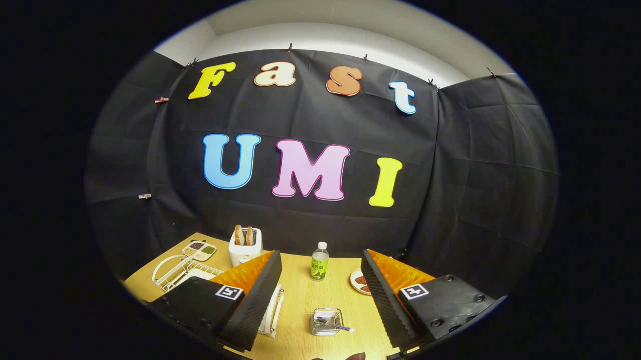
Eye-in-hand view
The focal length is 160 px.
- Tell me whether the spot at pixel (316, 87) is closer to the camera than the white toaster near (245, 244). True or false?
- false
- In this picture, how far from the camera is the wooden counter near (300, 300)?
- approximately 41.8cm
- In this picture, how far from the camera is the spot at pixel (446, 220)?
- approximately 73.7cm
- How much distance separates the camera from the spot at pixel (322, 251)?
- approximately 52.5cm
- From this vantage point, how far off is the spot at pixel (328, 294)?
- approximately 46.7cm
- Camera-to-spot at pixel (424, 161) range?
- approximately 83.8cm
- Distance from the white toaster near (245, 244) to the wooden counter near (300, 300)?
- approximately 30.7cm
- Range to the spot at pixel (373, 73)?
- approximately 70.6cm
